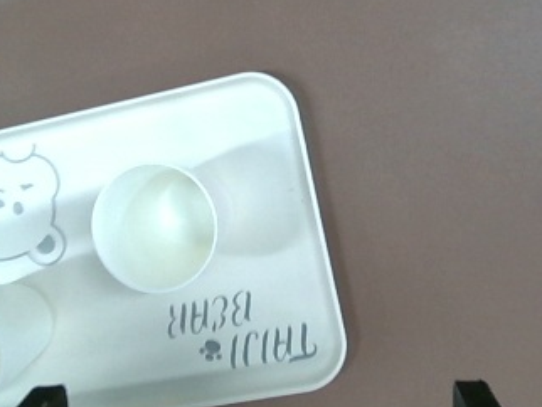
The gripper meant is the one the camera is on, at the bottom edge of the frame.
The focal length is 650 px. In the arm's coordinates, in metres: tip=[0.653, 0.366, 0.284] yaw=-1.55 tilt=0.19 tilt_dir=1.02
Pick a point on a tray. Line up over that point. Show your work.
Tray: pixel (253, 330)
Where the gripper would land: (352, 236)
Offset right in the image: about -0.069 m
Offset up in the image: about -0.066 m
Image right, in the arm's axes = (cos(yaw), sin(yaw)) = (cos(-1.55), sin(-1.55)) = (0.021, -1.000)
Image up, in the arm's axes = (-sin(yaw), cos(yaw)) = (1.000, 0.021)
Move = offset right * image right + offset up * image up = -0.069 * (0.021, -1.000) + (-0.066) * (1.000, 0.021) = (-0.067, 0.068) m
New position = tip + move = (0.653, 0.366) + (-0.067, 0.068) = (0.586, 0.434) m
Length of the move = sqrt((-0.067)^2 + 0.068^2) = 0.095 m
Already lined up (within 0.02 m)? 0.095 >= 0.02, so no
